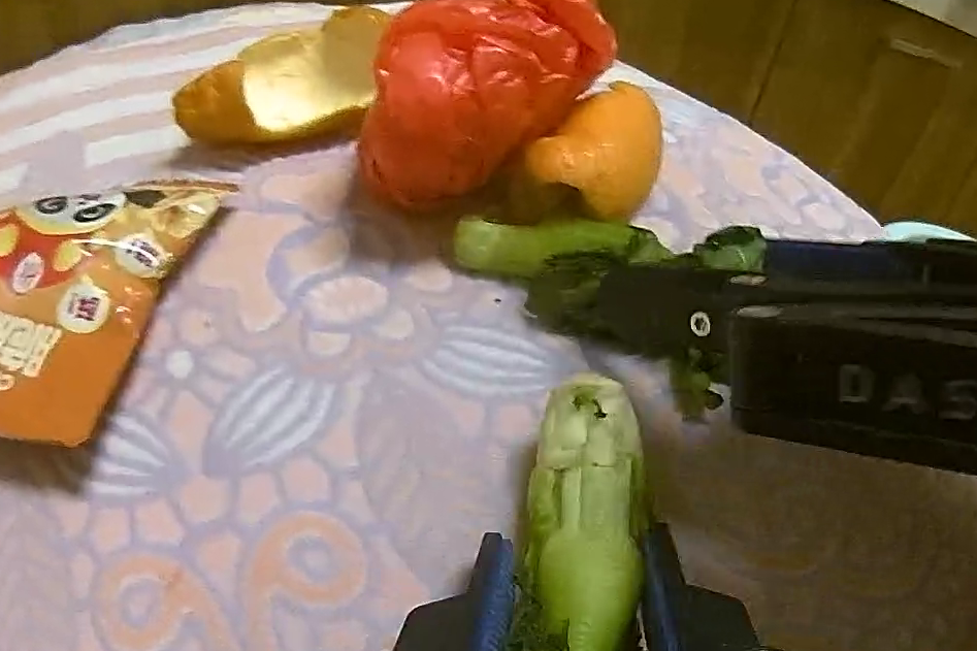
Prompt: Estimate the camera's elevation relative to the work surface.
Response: approximately 4.9 in

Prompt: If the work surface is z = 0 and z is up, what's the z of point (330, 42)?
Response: approximately 1.0 in

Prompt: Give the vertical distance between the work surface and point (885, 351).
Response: approximately 3.0 in

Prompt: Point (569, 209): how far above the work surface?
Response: approximately 0.8 in

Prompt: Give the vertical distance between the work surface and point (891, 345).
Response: approximately 3.0 in

